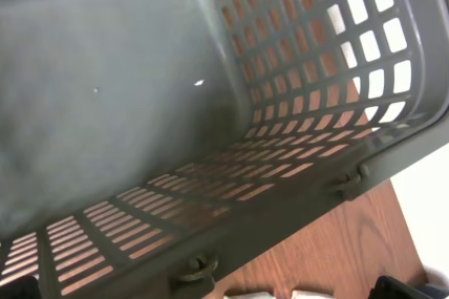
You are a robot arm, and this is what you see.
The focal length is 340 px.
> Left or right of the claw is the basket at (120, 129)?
Left
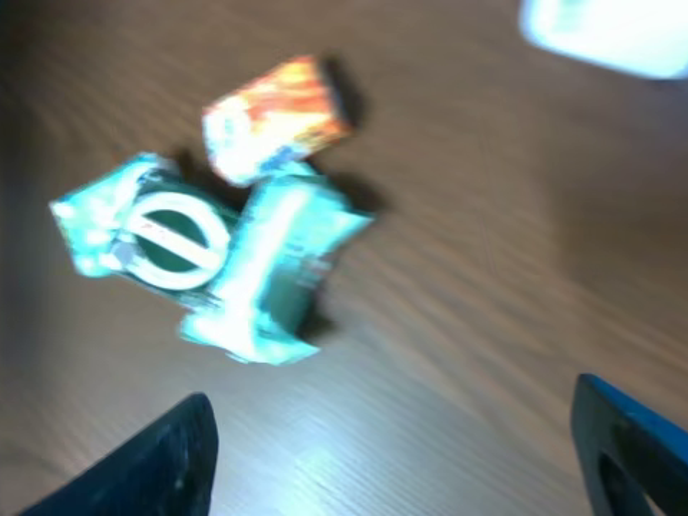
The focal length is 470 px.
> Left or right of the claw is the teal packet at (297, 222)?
Left
